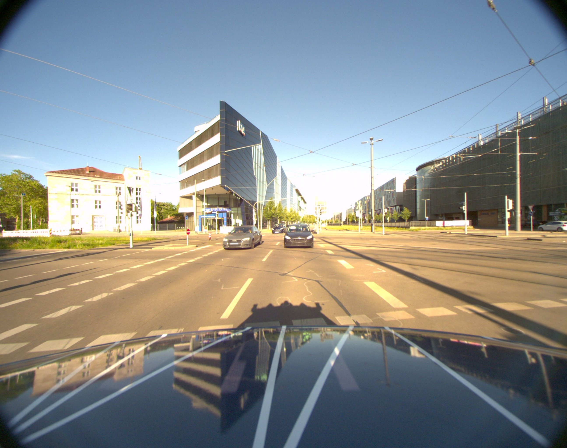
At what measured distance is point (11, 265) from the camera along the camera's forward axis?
971 cm

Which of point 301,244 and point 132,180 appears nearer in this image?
point 301,244

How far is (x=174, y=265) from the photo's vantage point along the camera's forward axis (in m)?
8.39

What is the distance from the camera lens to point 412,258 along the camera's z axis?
28.1 ft

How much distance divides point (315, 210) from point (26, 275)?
3037cm

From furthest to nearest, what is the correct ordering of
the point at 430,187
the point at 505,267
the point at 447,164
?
the point at 430,187 > the point at 447,164 > the point at 505,267

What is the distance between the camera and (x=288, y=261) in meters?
8.63

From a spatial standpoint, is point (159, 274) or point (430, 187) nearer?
point (159, 274)

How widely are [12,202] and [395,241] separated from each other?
281 ft

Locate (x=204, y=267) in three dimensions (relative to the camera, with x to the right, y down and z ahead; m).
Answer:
(-3.13, 1.61, 7.75)

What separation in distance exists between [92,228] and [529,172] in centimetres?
9472

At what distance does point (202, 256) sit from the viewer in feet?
34.7

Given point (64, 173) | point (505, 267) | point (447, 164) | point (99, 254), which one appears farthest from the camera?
point (447, 164)

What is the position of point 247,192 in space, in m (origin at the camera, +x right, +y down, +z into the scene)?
(-7.80, -7.12, 41.95)

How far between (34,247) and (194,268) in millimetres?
17692

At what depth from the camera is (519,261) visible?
7646 millimetres

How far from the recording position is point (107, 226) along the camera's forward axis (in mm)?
46501

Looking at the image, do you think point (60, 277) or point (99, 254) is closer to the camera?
point (60, 277)

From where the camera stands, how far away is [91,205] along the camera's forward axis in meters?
44.7

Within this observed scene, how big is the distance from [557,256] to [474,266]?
5465 millimetres

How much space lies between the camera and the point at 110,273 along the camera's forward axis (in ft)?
24.1

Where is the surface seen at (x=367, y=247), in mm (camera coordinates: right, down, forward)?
(5301, 1360, 12727)

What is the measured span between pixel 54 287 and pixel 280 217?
155ft
